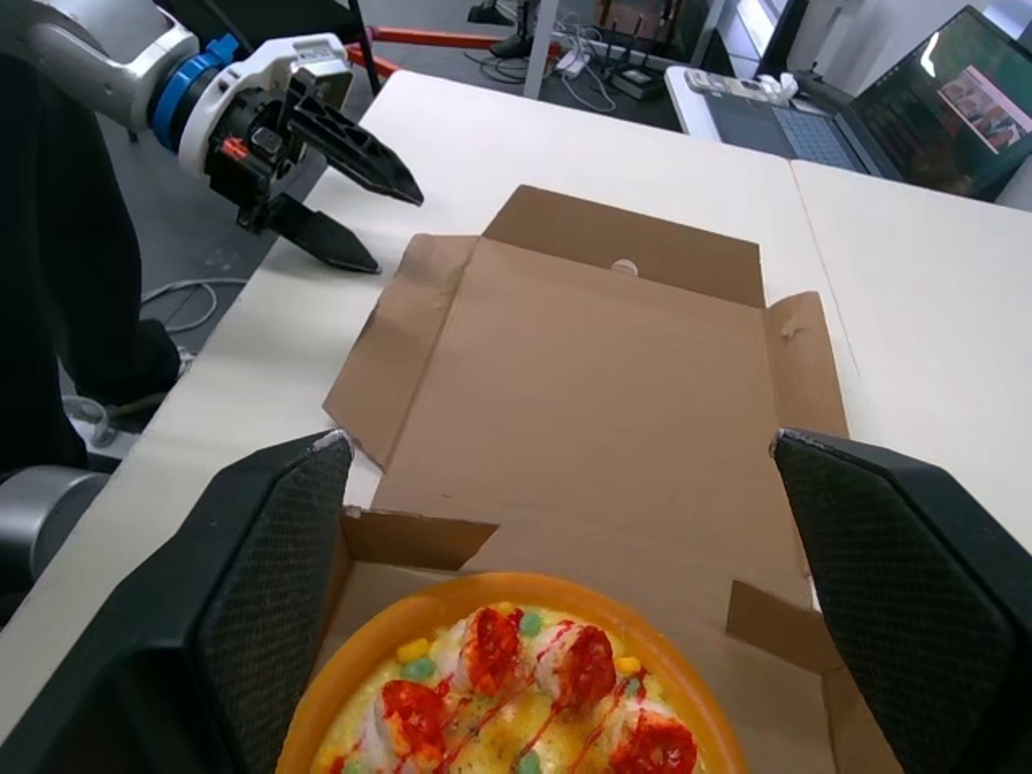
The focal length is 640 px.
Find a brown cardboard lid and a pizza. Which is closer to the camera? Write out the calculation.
Brown cardboard lid: pixel (542, 221), depth ≈ 42.6 cm
Pizza: pixel (521, 689), depth ≈ 21.5 cm
Comparison: 21.5 < 42.6
Answer: pizza
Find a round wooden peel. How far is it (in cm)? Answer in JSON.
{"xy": [421, 613], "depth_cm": 23.1}
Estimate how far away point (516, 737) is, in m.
0.21
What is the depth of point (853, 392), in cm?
39.4
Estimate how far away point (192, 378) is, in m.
0.31
